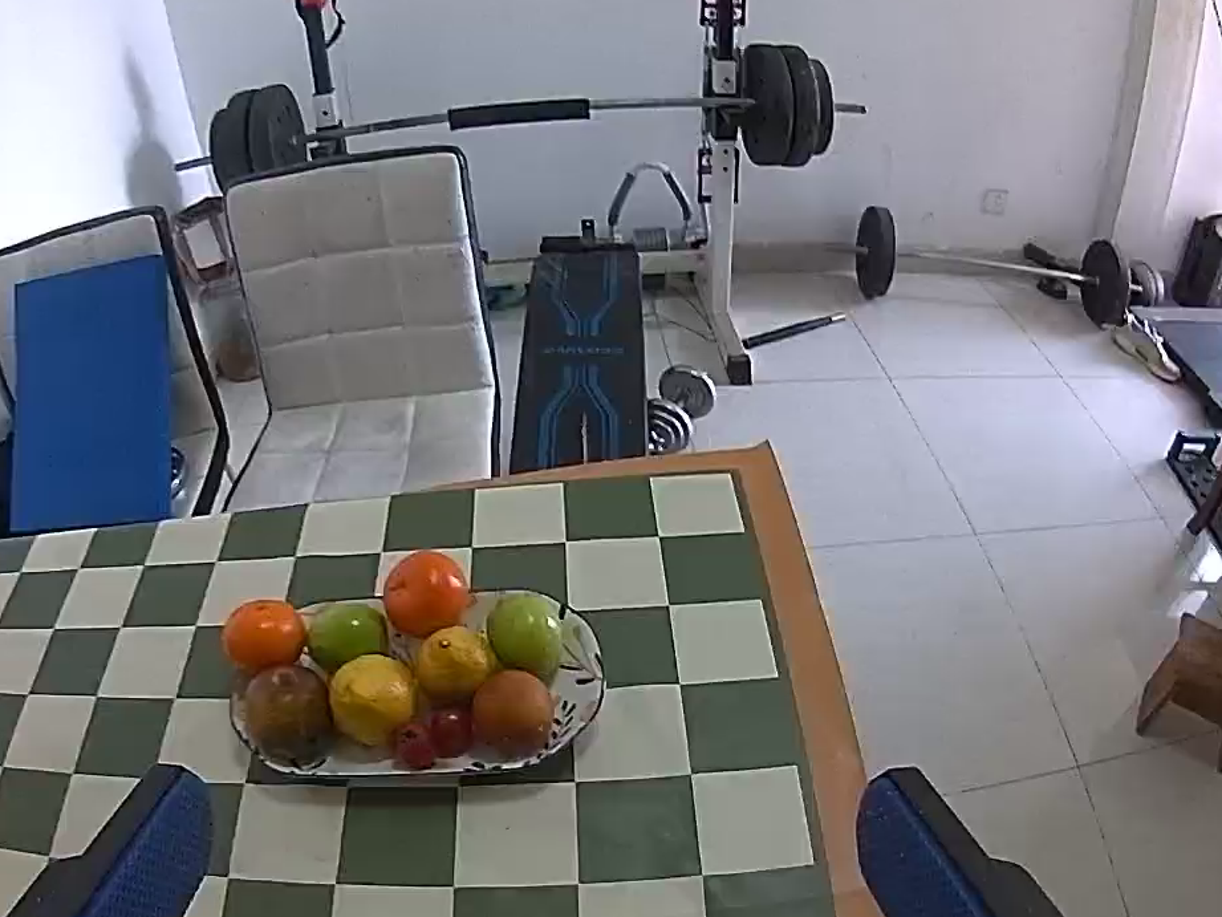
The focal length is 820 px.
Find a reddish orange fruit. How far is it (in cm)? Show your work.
Location: (430, 591)
Endpoints: (385, 608), (465, 576)
Size in pixels = √((465 − 385)² + (608 − 576)²) = 86 px
True size ≈ 6.3 cm
Distance from the camera = focal length × true size ÷ size in pixels = 820 × 6.3 ÷ 86 = 60.1 cm
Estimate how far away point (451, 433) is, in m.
1.298
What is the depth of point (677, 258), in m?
2.260
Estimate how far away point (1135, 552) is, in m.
1.536
